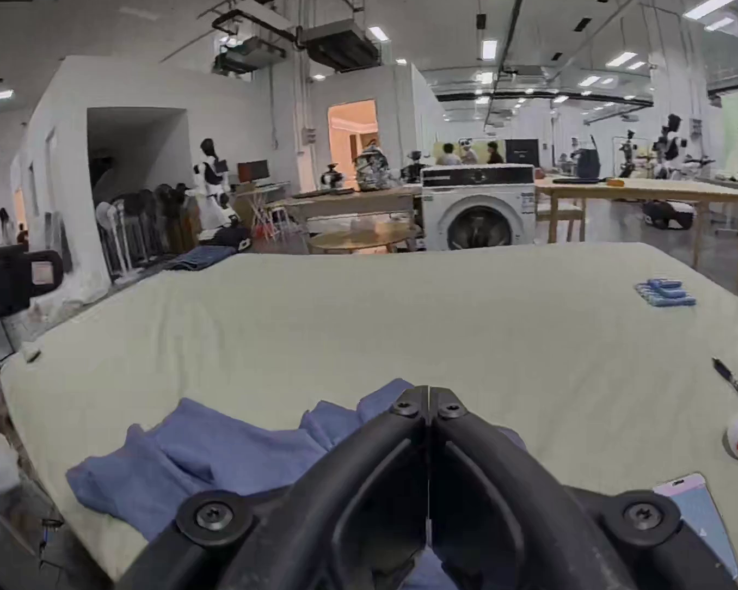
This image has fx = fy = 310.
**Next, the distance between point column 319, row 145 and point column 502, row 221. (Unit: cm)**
602

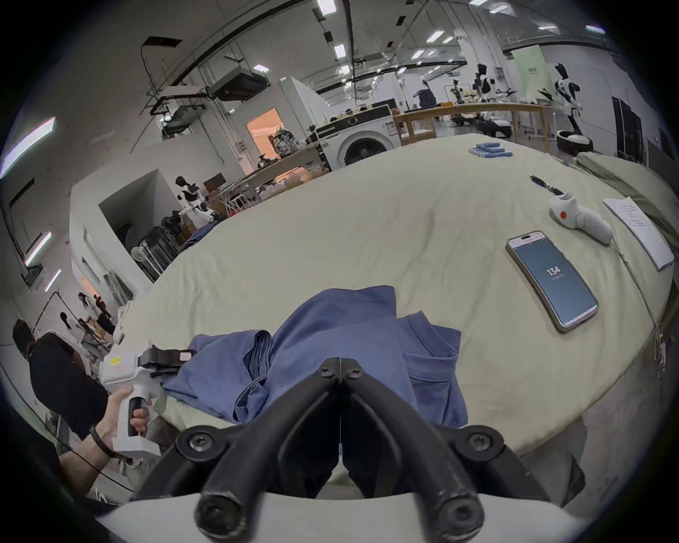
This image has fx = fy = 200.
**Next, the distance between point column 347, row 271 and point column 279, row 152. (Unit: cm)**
181

